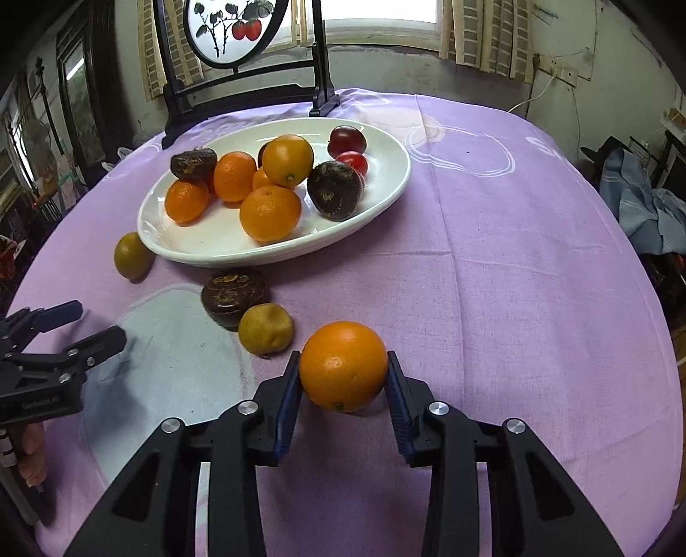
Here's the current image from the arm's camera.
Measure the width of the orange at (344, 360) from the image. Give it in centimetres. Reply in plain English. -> The width of the orange at (344, 360) is 3.5 cm.
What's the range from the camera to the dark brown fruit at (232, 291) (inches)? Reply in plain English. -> The camera is separated from the dark brown fruit at (232, 291) by 5.5 in.
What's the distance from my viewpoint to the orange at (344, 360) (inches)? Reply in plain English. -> Looking through the camera, the orange at (344, 360) is about 3.8 in away.
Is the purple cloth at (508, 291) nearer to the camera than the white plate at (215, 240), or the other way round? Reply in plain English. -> Looking at the white plate at (215, 240) and the purple cloth at (508, 291), what sits nearer the lens is the purple cloth.
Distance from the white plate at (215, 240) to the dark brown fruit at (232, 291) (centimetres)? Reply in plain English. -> The dark brown fruit at (232, 291) and the white plate at (215, 240) sit about 7.2 cm from each other.
